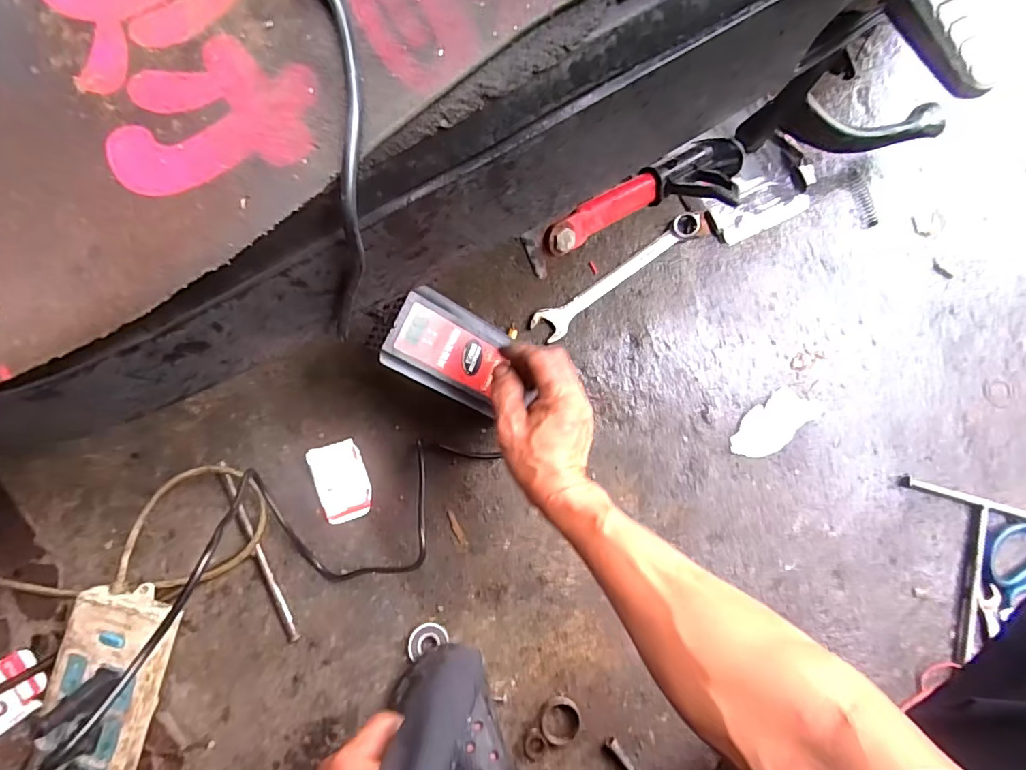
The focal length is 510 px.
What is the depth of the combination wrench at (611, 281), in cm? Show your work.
Edges: (531, 329), (702, 213)
Physical span across the line of sight ≈ 24.0 cm
Span in the image = √((702 − 531)² + (329 − 213)²) = 207 px
Depth = focal length × physical span / span in the image = 510 × 24.0 / 207 = 59.1 cm
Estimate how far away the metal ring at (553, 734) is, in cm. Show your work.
Edges: (559, 694), (559, 747)
Physical span across the line of sight ≈ 5.4 cm
Span in the image = 747 − 694 = 53 px
Depth = focal length × physical span / span in the image = 510 × 5.4 / 53 = 52.0 cm
